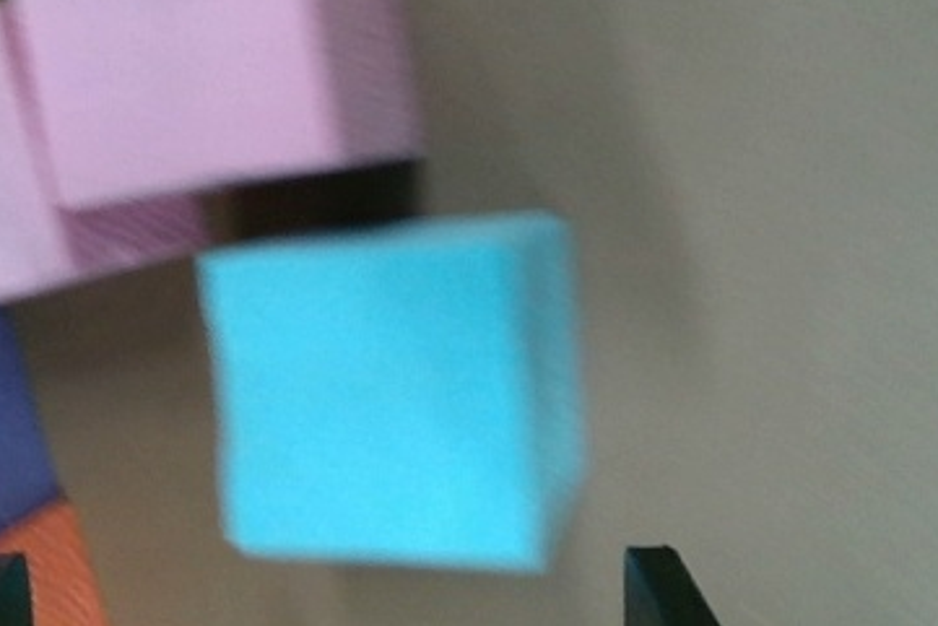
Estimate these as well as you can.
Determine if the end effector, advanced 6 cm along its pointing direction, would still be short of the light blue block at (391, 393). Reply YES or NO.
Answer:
NO
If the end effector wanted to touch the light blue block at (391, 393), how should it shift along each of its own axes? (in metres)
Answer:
right by 0.010, up by 0.021, forward by 0.026
